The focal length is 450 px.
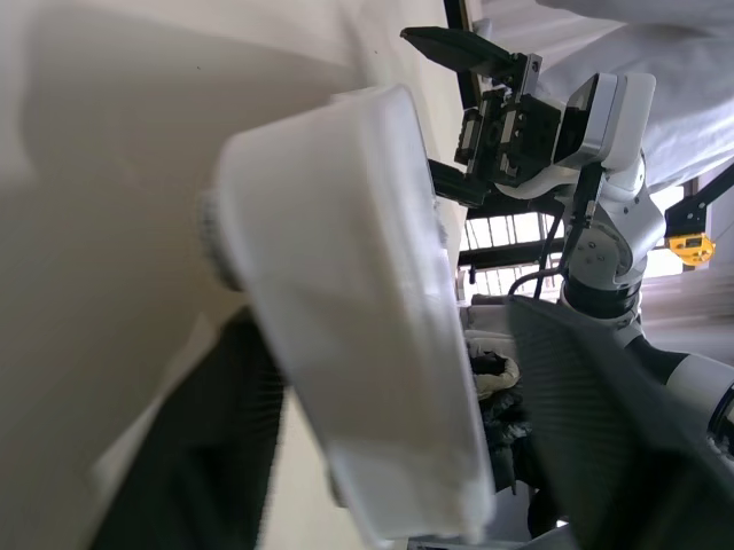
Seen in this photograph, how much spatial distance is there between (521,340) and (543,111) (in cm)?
18.1

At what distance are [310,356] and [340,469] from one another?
0.080ft

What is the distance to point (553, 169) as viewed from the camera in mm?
241

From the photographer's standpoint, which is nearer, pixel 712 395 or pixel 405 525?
pixel 405 525

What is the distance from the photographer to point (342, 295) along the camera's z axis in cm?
6.8

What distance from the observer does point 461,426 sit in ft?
0.25

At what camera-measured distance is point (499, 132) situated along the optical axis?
0.25m

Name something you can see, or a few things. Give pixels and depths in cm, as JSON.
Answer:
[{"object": "box", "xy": [356, 320], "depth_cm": 6.9}]

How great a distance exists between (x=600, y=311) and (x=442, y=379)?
13.88 inches

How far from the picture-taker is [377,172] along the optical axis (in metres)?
0.07

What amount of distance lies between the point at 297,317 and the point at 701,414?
0.39 meters

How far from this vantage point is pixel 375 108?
0.07 meters

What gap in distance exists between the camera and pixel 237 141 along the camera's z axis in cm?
7.5

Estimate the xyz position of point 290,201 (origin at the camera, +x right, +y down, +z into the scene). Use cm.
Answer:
(-1.1, -1.1, 6.6)

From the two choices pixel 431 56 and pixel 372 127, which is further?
pixel 431 56

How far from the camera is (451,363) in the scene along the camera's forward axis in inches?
2.88

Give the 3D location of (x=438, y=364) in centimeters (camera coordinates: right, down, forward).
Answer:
(1.1, 1.4, 7.2)

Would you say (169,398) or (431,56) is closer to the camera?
(169,398)
